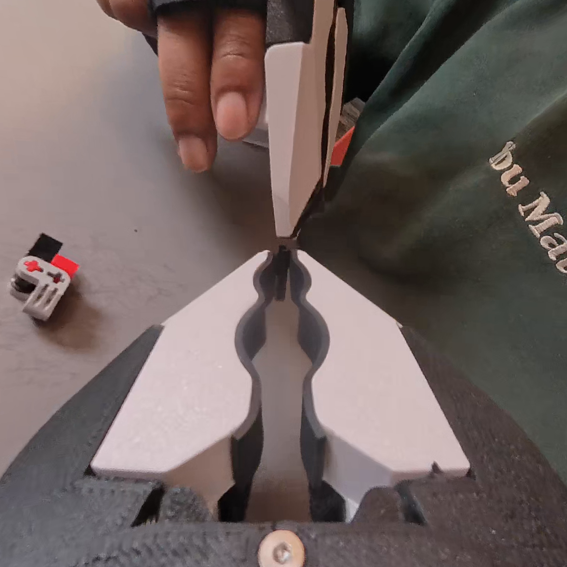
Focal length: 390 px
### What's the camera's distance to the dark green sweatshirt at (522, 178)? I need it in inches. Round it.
9 in

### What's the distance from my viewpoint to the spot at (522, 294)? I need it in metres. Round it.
0.22 m

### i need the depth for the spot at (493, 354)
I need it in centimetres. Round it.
22 cm

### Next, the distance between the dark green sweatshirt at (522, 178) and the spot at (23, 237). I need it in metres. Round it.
0.26 m

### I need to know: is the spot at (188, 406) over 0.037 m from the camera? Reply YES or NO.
YES

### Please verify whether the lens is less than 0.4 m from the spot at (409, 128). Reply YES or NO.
YES

